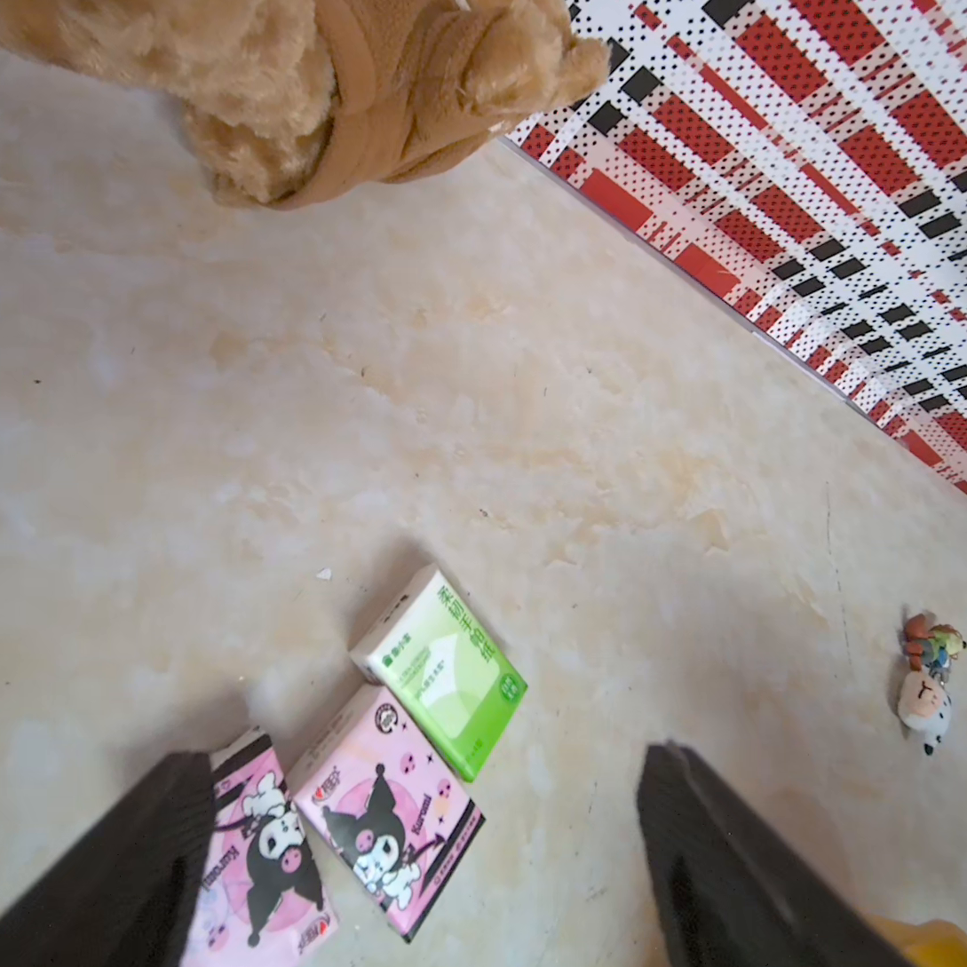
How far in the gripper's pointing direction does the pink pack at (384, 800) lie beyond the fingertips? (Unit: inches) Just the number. 3.6
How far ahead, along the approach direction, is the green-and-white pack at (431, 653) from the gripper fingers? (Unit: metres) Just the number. 0.137
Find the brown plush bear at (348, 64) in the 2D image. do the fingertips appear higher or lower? Lower
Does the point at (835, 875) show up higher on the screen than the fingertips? No
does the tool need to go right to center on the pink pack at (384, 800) No
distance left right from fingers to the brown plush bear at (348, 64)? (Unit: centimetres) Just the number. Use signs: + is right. -3.0
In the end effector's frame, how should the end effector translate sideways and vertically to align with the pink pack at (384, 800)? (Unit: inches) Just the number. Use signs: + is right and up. -0.6, -5.6
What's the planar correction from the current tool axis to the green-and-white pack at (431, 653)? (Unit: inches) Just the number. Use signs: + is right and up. 0.1, -4.4
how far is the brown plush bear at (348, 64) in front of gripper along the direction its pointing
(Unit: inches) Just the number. 8.5
